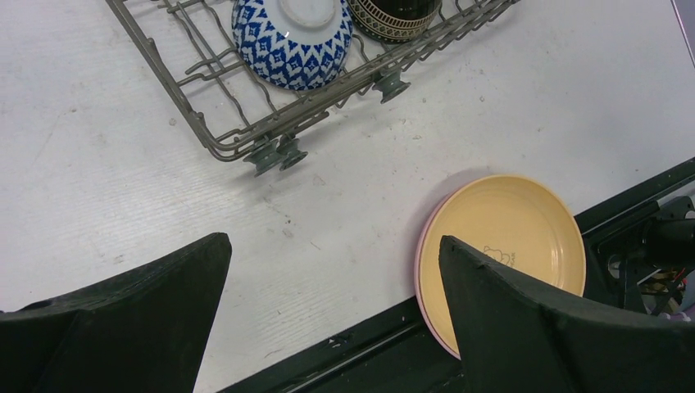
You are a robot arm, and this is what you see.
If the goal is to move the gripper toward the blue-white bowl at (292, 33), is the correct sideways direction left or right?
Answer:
Left.
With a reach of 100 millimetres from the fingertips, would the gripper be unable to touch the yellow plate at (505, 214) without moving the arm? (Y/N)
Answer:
Y.
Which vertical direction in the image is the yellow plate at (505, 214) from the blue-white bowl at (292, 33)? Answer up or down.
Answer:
Down.
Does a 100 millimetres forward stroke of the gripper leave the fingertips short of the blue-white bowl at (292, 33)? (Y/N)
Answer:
Y.
